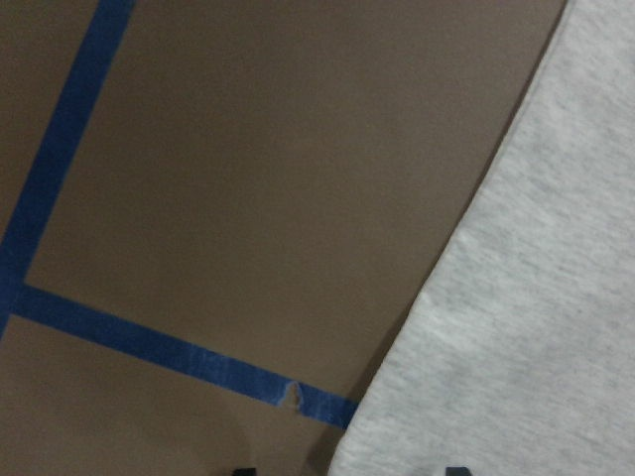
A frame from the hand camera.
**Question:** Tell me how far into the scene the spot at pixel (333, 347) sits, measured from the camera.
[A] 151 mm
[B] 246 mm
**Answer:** A

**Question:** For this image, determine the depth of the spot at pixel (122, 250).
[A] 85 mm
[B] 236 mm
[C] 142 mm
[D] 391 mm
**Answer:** C

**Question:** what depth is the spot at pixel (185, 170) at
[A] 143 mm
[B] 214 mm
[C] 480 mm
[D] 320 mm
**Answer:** A

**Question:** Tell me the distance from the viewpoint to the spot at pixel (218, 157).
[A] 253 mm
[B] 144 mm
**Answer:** B

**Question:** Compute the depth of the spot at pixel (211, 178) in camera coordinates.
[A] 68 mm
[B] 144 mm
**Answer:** B

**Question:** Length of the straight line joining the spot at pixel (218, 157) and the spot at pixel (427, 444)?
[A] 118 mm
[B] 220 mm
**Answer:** A

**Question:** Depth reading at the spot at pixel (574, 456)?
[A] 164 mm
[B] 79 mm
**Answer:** A

